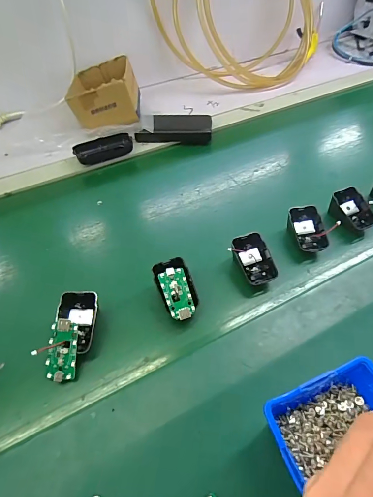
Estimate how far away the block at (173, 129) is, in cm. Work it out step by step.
Endpoints: (134, 133), (211, 133)
Real size ≈ 16.0 cm
Size in the image = 211 - 134 = 77 px
Focal length ≈ 300 px
Depth = focal length × real size / size in the image = 300 × 16.0 / 77 = 62.3 cm
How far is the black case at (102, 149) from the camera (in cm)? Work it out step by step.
Endpoints: (76, 157), (132, 140)
Real size ≈ 11.5 cm
Size in the image = √((132 - 76)² + (157 - 140)²) = 59 px
Depth = focal length × real size / size in the image = 300 × 11.5 / 59 = 58.5 cm
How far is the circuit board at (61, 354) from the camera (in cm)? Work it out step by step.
Endpoints: (63, 318), (59, 382)
Real size ≈ 7.0 cm
Size in the image = √((63 - 59)² + (382 - 318)²) = 64 px
Depth = focal length × real size / size in the image = 300 × 7.0 / 64 = 32.8 cm
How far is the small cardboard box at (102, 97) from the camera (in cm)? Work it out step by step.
Endpoints: (64, 98), (140, 98)
Real size ≈ 16.3 cm
Size in the image = 140 - 64 = 76 px
Depth = focal length × real size / size in the image = 300 × 16.3 / 76 = 64.3 cm
